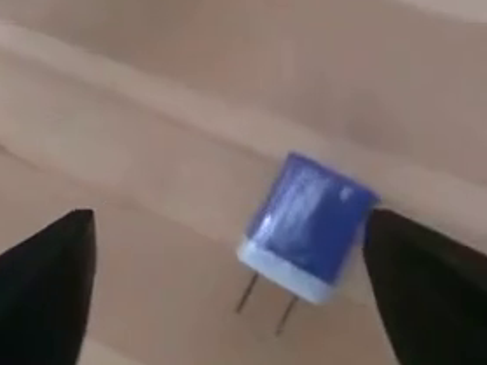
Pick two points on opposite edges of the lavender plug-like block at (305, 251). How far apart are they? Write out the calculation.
True span ~ 2.8 cm
Endpoints: (249, 223), (340, 268)
Span in pixels = sqrt((340 - 249)**2 + (268 - 223)**2) = 102 px
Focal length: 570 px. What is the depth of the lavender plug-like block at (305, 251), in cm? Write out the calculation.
Depth = focal length * true span / span in pixels = 570 * 2.8 / 102 = 15.6 cm
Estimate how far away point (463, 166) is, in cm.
17.1
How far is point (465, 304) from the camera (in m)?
0.07
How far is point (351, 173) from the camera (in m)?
0.18
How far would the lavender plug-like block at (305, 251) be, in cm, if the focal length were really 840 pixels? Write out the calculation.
Depth = focal length * true span / span in pixels = 840 * 2.8 / 102 = 23.1 cm
